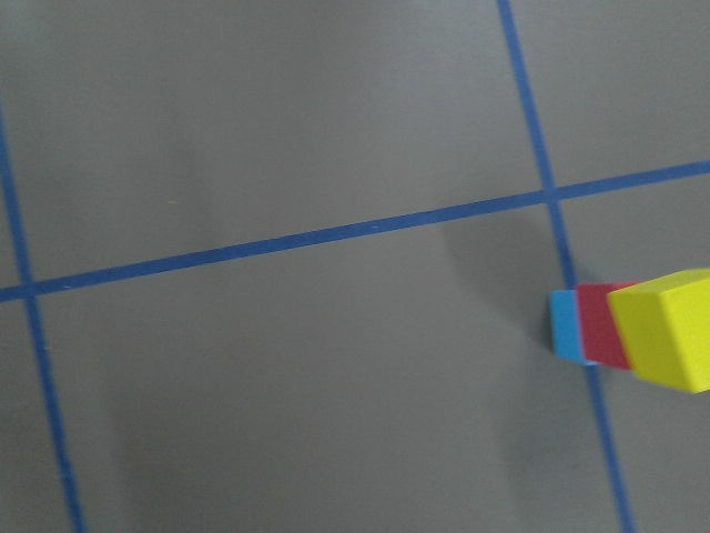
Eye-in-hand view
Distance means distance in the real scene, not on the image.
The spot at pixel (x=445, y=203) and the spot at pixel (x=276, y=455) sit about 8.9 in from each other.
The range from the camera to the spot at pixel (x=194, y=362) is 15.1 in.
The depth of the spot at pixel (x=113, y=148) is 15.1 in.
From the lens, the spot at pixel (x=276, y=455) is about 15.1 in away.
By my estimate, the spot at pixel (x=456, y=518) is 15.1 in from the camera.
